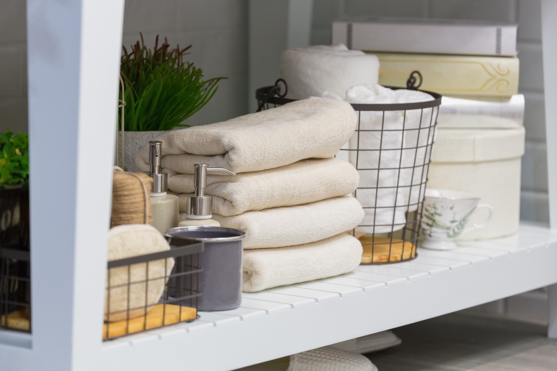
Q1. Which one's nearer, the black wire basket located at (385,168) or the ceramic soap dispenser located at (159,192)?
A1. The ceramic soap dispenser.

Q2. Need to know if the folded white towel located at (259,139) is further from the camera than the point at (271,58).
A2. No.

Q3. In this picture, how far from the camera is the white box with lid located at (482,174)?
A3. 1.99 meters.

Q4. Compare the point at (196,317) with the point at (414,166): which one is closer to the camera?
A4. The point at (196,317).

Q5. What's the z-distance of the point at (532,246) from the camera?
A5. 1.97 meters.

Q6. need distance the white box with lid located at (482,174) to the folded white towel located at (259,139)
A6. 0.57 meters.

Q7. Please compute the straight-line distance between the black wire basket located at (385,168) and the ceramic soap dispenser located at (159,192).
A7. 0.40 meters.

